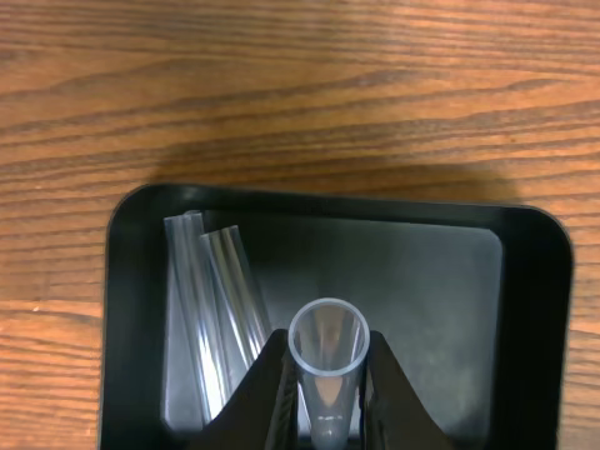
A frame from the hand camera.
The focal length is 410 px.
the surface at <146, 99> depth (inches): 8.1
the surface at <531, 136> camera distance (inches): 7.7
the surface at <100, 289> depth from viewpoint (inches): 8.2
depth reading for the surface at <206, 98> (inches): 8.1
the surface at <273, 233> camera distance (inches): 7.9
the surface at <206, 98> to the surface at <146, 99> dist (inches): 1.2
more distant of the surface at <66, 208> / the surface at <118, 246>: surface at <66, 208>
